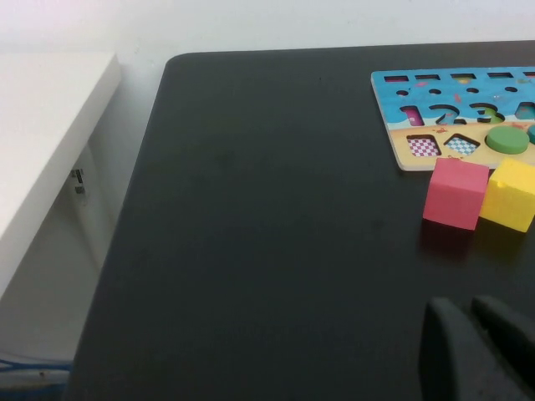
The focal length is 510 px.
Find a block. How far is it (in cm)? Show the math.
Position in the image: (457, 185)
Edges: (448, 225), (464, 162)
Size in pixels = √((464 − 448)² + (225 − 162)²) = 65 px
Physical size ≈ 5.1 cm
Depth = focal length × physical size ÷ size in pixels = 510 × 5.1 ÷ 65 = 40.0 cm
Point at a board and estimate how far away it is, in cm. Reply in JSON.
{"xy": [440, 113], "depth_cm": 53.2}
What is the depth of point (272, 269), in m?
0.366
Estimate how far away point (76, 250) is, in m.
0.771
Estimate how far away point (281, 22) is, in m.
0.646
